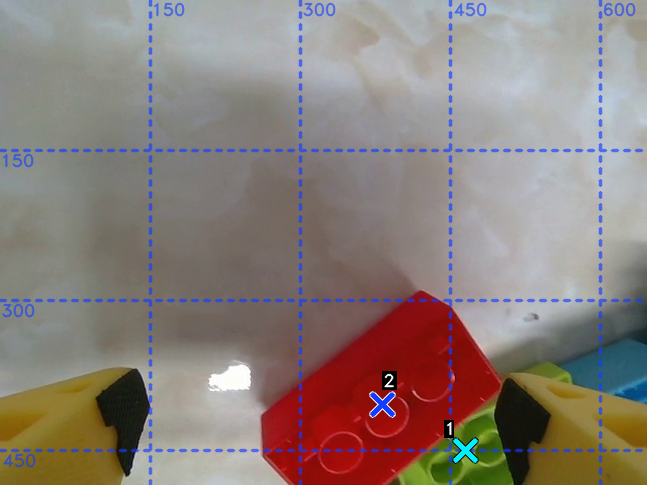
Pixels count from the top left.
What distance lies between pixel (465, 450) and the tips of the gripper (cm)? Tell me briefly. I estimate 6.8cm.
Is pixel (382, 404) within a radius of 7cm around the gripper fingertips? yes
